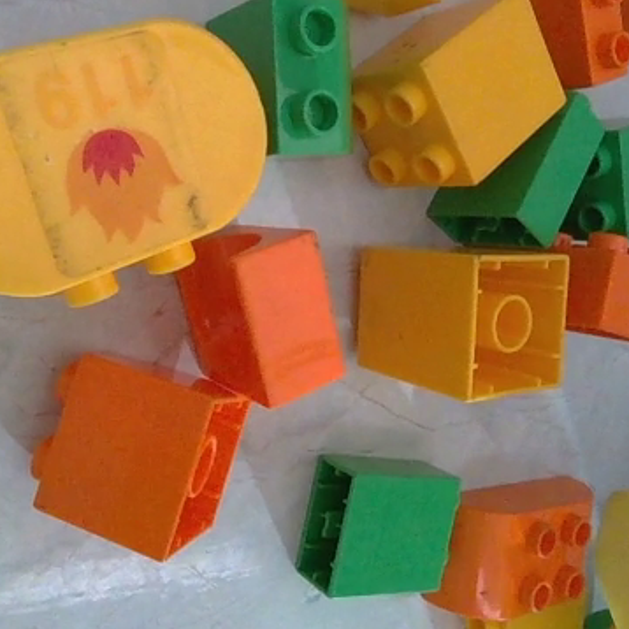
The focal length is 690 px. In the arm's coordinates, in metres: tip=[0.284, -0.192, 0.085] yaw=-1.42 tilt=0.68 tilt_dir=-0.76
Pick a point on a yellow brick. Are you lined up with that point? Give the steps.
Yellow brick: at (450, 99)
Spot straight below the gripper: (148, 450)
Gap right in the image ≈ 0.068 m
Gap up in the image ≈ 0.069 m
Image right, in the arm's axes = (cos(yaw), sin(yaw)) = (cos(-1.42), sin(-1.42)) = (0.150, -0.989)
Image up, in the arm's axes = (-sin(yaw), cos(yaw)) = (0.989, 0.150)
Move = gap right · image right + gap up · image up = 0.068 · (0.150, -0.989) + 0.069 · (0.989, 0.150) = (0.078, -0.057) m
Target = tip + move = (0.284, -0.192) + (0.078, -0.057) = (0.362, -0.249) m
Distance to move = √(0.078² + (-0.057)²) = 0.097 m
Lined up (within 0.02 m)? 0.097 ≥ 0.02, so no
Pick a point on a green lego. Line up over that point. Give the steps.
Green lego: at (520, 206)
Spot straight below the gripper: (148, 450)
Gap right in the image ≈ 0.093 m
Gap up in the image ≈ 0.046 m
Image right, in the arm's axes = (cos(yaw), sin(yaw)) = (cos(-1.42), sin(-1.42)) = (0.150, -0.989)
Image up, in the arm's axes = (-sin(yaw), cos(yaw)) = (0.989, 0.150)
Move = gap right · image right + gap up · image up = 0.093 · (0.150, -0.989) + 0.046 · (0.989, 0.150) = (0.059, -0.085) m
Target = tip + move = (0.284, -0.192) + (0.059, -0.085) = (0.343, -0.277) m
Distance to move = √(0.059² + (-0.085)²) = 0.103 m
Lined up to begin with (within 0.02 m)? 0.103 ≥ 0.02, so no
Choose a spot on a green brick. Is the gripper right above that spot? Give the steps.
Green brick: at (285, 34)
Spot straight below the gripper: (148, 450)
Gap right in the image ≈ 0.027 m
Gap up in the image ≈ 0.078 m
Image right, in the arm's axes = (cos(yaw), sin(yaw)) = (cos(-1.42), sin(-1.42)) = (0.150, -0.989)
Image up, in the arm's axes = (-sin(yaw), cos(yaw)) = (0.989, 0.150)
Move = gap right · image right + gap up · image up = 0.027 · (0.150, -0.989) + 0.078 · (0.989, 0.150) = (0.081, -0.015) m
Target = tip + move = (0.284, -0.192) + (0.081, -0.015) = (0.365, -0.207) m
Distance to move = √(0.081² + (-0.015)²) = 0.082 m
Lined up (within 0.02 m)? 0.082 ≥ 0.02, so no
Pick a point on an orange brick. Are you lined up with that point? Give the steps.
Orange brick: at (520, 538)
Spot straight below the gripper: (148, 450)
Gap right in the image ≈ 0.116 m
Gap up in the image ≈ -0.049 m
Image right, in the arm's axes = (cos(yaw), sin(yaw)) = (cos(-1.42), sin(-1.42)) = (0.150, -0.989)
Image up, in the arm's axes = (-sin(yaw), cos(yaw)) = (0.989, 0.150)
Move = gap right · image right + gap up · image up = 0.116 · (0.150, -0.989) + (-0.049) · (0.989, 0.150) = (-0.031, -0.122) m
Target = tip + move = (0.284, -0.192) + (-0.031, -0.122) = (0.253, -0.314) m
Distance to move = √((-0.031)² + (-0.122)²) = 0.126 m
Lined up (within 0.02 m)? 0.126 ≥ 0.02, so no
